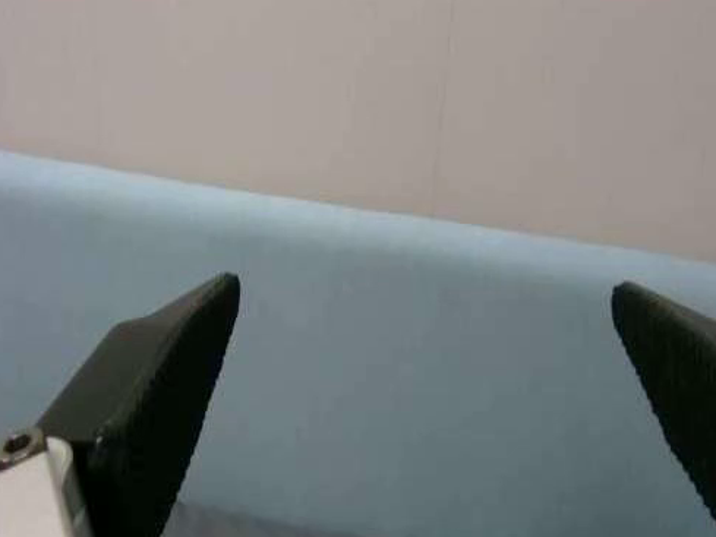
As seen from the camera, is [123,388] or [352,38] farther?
[352,38]

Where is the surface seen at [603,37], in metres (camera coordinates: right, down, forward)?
(0.240, -0.169, 0.452)

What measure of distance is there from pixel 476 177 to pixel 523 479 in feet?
0.737

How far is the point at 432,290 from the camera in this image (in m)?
0.392

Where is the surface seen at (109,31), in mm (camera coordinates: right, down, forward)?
(-256, -183, 509)

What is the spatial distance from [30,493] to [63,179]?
17.05 inches

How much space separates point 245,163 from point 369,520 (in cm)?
29.8

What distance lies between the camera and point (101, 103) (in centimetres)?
51.9

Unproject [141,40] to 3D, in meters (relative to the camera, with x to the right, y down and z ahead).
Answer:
(-0.222, -0.176, 0.505)

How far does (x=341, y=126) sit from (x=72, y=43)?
29.0 centimetres

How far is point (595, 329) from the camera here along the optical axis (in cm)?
38.0

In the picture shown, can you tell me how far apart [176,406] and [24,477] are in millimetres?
27

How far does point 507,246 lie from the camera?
1.296 feet

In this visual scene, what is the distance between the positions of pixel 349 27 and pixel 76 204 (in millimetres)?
279

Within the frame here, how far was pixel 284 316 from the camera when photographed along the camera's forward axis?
406 mm

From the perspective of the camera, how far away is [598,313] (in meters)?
0.380

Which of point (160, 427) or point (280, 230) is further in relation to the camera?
point (280, 230)

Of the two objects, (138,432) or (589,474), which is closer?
(138,432)

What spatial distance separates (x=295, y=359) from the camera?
1.338 ft

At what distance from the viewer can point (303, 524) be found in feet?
1.416

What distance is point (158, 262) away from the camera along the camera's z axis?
41.6 centimetres
